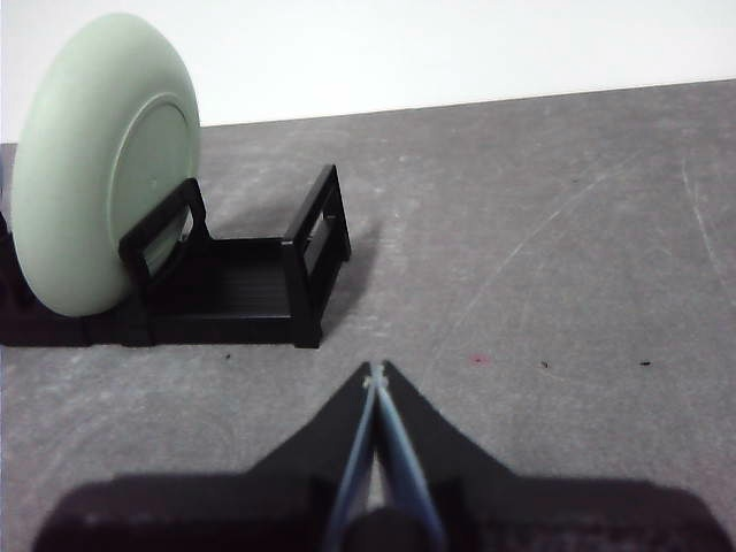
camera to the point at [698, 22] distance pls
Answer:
It's roughly 66.4 cm from the lens.
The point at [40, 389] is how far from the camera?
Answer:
Maybe 33.1 cm.
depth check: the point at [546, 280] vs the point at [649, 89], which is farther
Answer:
My answer is the point at [649, 89].
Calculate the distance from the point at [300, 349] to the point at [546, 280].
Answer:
It's about 17.6 cm.
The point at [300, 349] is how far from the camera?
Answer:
The point at [300, 349] sits about 33.5 cm away.
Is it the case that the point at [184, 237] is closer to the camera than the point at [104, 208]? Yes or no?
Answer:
no
